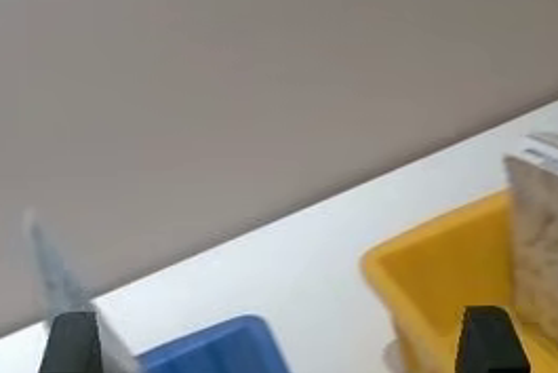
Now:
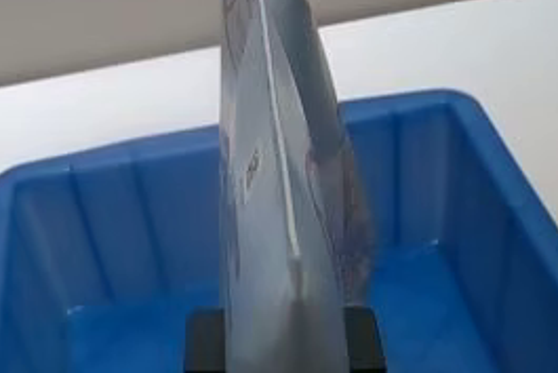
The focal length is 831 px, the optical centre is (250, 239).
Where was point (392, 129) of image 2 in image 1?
[212, 353]
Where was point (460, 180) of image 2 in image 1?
out of view
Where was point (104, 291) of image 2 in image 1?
out of view
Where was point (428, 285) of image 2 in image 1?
out of view
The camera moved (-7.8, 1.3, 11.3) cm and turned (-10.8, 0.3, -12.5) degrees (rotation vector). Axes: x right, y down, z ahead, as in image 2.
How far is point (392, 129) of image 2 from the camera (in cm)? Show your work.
Same point in image 1: (212, 353)
Lens distortion: small
Without the rotation = (212, 353) rotated by (10.8, -0.3, 12.5) degrees = (201, 186)
Parallax in x = 201 - 392 = -191 px
Pixels from centre = 201 - 250 = -49 px
Depth = (focal length * move right - pixels from centre * move ahead) / parallax = (831 * (-7.8) - (-49) * 11.3) / (-191) = (-6481.8 - (-553.7)) / (-191) = -5928.1 / (-191) = 31.0 cm
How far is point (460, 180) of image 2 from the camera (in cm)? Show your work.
Same point in image 1: out of view, so can't triangulate
Estimated depth ≈ 30.9 cm
